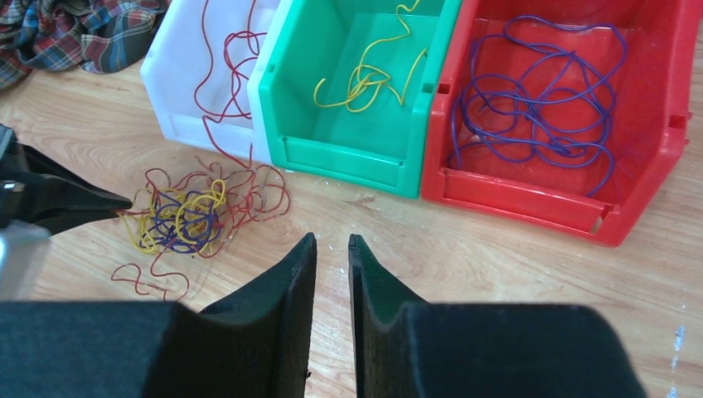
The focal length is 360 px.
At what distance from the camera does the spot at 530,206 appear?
0.215 meters

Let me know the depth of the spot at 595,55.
0.260 meters

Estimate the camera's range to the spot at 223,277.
0.309 meters

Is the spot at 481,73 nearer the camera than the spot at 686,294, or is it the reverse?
The spot at 686,294

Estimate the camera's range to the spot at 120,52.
0.408 meters

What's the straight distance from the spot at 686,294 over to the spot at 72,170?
0.558 meters

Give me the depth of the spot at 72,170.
0.402 meters

